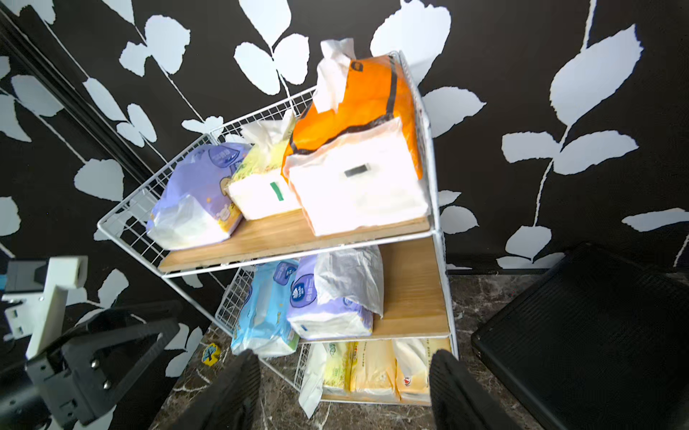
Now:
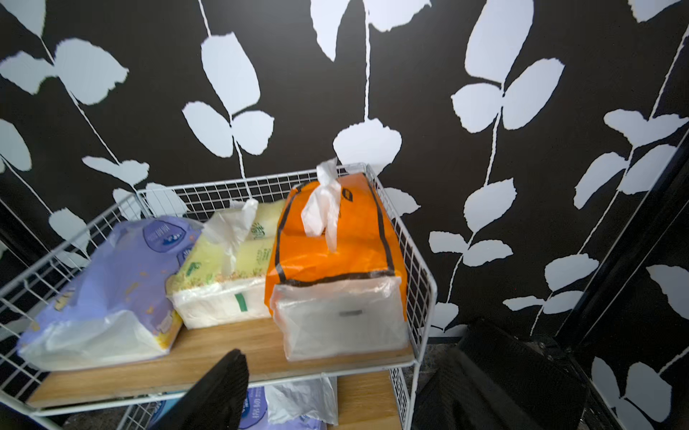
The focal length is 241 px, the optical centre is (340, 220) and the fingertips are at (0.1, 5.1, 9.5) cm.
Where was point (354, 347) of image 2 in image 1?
[369, 218]
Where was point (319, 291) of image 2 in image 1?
[322, 151]
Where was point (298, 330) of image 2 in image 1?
[311, 197]
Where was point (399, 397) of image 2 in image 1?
[446, 299]
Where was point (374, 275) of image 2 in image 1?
[374, 125]
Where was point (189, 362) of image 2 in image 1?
[244, 242]
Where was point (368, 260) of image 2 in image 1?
[368, 112]
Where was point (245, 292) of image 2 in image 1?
[278, 181]
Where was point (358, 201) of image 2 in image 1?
[369, 71]
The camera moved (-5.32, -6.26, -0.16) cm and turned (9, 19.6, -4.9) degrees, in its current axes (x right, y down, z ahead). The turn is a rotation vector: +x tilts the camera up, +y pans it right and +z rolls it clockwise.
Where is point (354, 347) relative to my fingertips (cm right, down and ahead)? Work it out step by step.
In image 1: (369, 218)
Lens distortion: small, but non-square pixels can throw off triangulation
Depth ~ 18.2 cm
Right of the camera ~ 1.0 cm
Down from the camera ~ 8.9 cm
From the fingertips = (right, down, depth) - fingertips = (1.0, 8.9, 18.2) - (0.1, 5.1, 9.5) = (0.9, 3.8, 8.7) cm
Between the fingers? no
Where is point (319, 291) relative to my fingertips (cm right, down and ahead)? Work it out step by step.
In image 1: (322, 151)
Lens distortion: small, but non-square pixels can throw off triangulation
Depth ~ 15.7 cm
Right of the camera ~ -1.4 cm
Down from the camera ~ 4.3 cm
From the fingertips = (right, down, depth) - fingertips = (-1.4, 4.3, 15.7) - (0.1, 5.1, 9.5) = (-1.5, -0.8, 6.2) cm
Between the fingers? no
